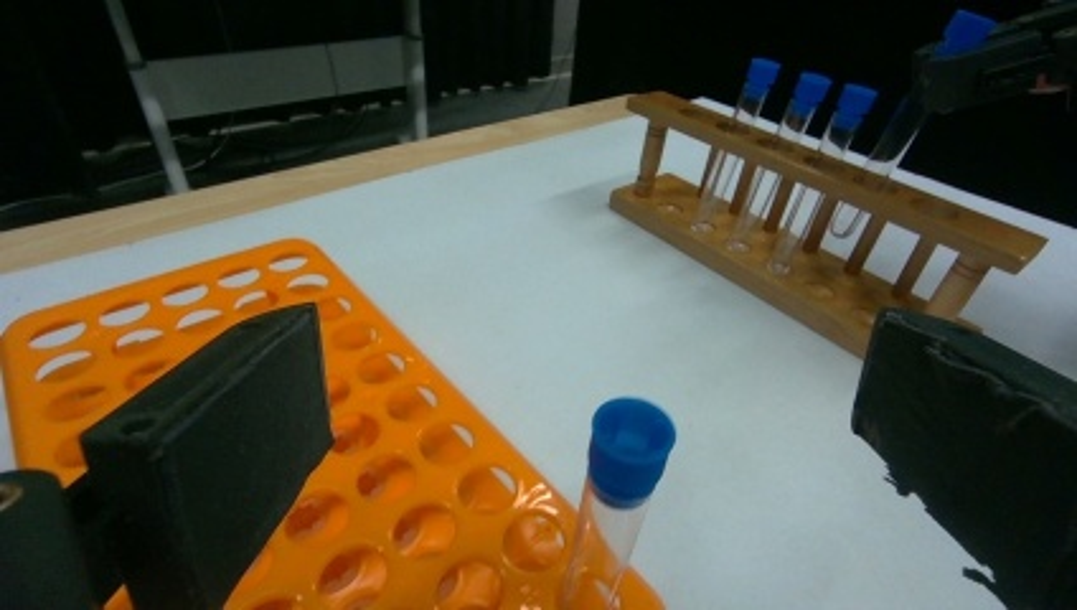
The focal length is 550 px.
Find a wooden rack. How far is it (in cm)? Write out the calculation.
Pixel: (831, 296)
Endpoints: (637, 176), (965, 301)
Span in pixels = √((965 - 637)² + (301 - 176)²) = 351 px
True span ≈ 21.5 cm
Distance from the camera = focal length × true span / span in pixels = 550 × 21.5 / 351 = 33.7 cm
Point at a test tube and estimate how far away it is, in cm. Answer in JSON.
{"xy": [633, 435], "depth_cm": 10.7}
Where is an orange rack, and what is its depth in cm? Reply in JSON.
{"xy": [428, 522], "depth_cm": 16.9}
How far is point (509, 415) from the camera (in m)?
0.259
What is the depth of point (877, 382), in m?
0.080
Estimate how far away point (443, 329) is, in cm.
30.4
